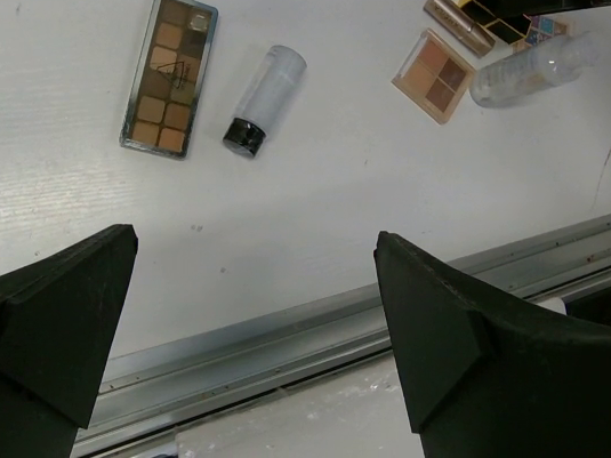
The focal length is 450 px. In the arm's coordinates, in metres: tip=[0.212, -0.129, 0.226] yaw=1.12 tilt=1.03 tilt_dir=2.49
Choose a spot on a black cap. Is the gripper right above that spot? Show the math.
Black cap: pixel (244, 137)
Spot straight below the gripper: (176, 237)
Gap right in the image ~ 0.046 m
Gap up in the image ~ 0.077 m
Image right, in the arm's axes = (cos(yaw), sin(yaw)) = (cos(1.12), sin(1.12)) = (0.436, 0.900)
Image up, in the arm's axes = (-sin(yaw), cos(yaw)) = (-0.900, 0.436)
Move = gap right * image right + gap up * image up = 0.046 * (0.436, 0.900) + 0.077 * (-0.900, 0.436) = (-0.049, 0.075) m
New position = tip + move = (0.212, -0.129) + (-0.049, 0.075) = (0.163, -0.054) m
Distance to move = sqrt((-0.049)**2 + 0.075**2) = 0.090 m
Lined up (within 0.02 m)? 0.090 >= 0.02, so no
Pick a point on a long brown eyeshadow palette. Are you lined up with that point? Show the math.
Long brown eyeshadow palette: pixel (170, 73)
Spot straight below the gripper: (176, 237)
Gap right in the image ~ -0.010 m
Gap up in the image ~ 0.130 m
Image right, in the arm's axes = (cos(yaw), sin(yaw)) = (cos(1.12), sin(1.12)) = (0.436, 0.900)
Image up, in the arm's axes = (-sin(yaw), cos(yaw)) = (-0.900, 0.436)
Move = gap right * image right + gap up * image up = -0.010 * (0.436, 0.900) + 0.130 * (-0.900, 0.436) = (-0.121, 0.048) m
New position = tip + move = (0.212, -0.129) + (-0.121, 0.048) = (0.091, -0.081) m
Distance to move = sqrt((-0.121)**2 + 0.048**2) = 0.130 m
Lined up (within 0.02 m)? 0.130 >= 0.02, so no
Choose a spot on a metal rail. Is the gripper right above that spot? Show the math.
Metal rail: pixel (282, 338)
Spot straight below the gripper: (176, 237)
Gap right in the image ~ 0.092 m
Gap up in the image ~ -0.084 m
Image right, in the arm's axes = (cos(yaw), sin(yaw)) = (cos(1.12), sin(1.12)) = (0.436, 0.900)
Image up, in the arm's axes = (-sin(yaw), cos(yaw)) = (-0.900, 0.436)
Move = gap right * image right + gap up * image up = 0.092 * (0.436, 0.900) + (-0.084) * (-0.900, 0.436) = (0.116, 0.046) m
New position = tip + move = (0.212, -0.129) + (0.116, 0.046) = (0.328, -0.083) m
Distance to move = sqrt(0.116**2 + 0.046**2) = 0.125 m
Lined up (within 0.02 m)? 0.125 >= 0.02, so no
